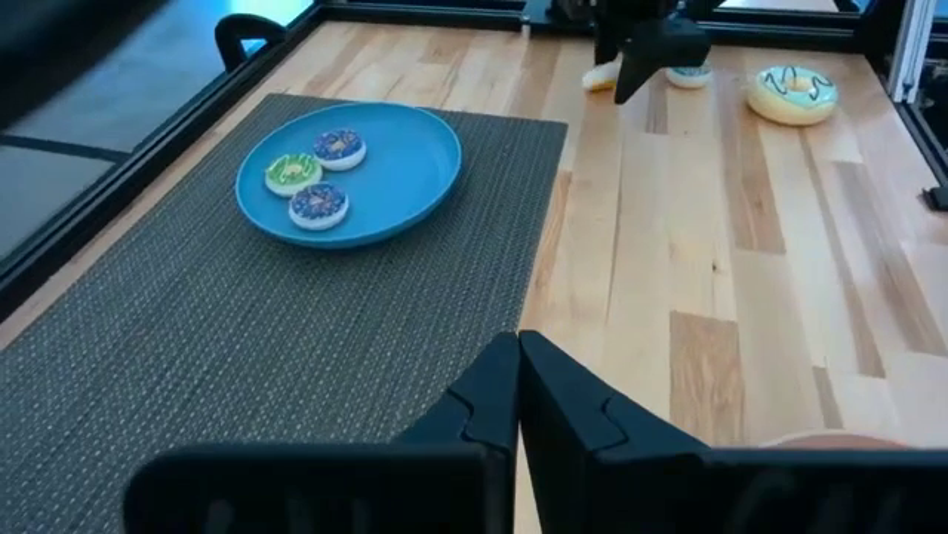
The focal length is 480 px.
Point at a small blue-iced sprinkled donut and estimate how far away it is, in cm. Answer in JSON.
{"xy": [320, 200], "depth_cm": 40.4}
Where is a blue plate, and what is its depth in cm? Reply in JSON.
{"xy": [400, 183], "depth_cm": 43.7}
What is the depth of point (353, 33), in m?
0.680
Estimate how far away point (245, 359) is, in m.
0.328
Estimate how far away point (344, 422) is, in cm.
29.7
